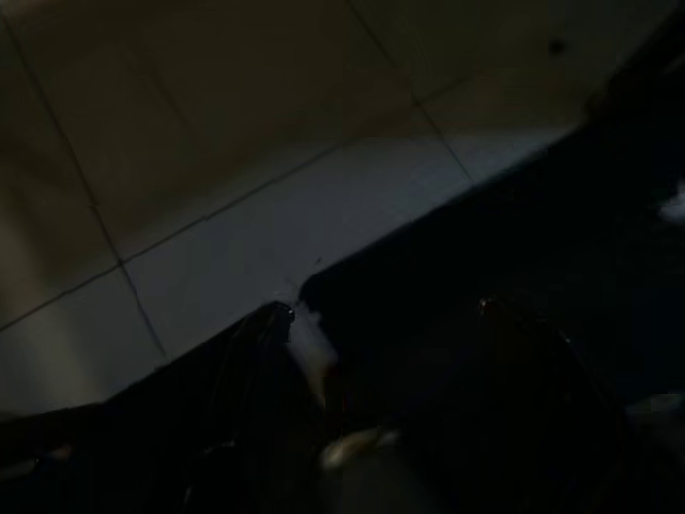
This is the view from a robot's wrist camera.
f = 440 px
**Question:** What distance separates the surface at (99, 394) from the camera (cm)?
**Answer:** 69.6 centimeters

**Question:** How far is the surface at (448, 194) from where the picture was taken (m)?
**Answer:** 0.797 meters

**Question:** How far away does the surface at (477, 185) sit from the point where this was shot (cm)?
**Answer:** 80.3 centimeters

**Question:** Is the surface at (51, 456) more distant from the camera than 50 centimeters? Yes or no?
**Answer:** yes

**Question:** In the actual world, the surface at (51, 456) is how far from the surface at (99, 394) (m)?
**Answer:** 0.102 meters

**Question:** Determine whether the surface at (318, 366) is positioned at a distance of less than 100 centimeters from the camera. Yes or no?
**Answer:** yes

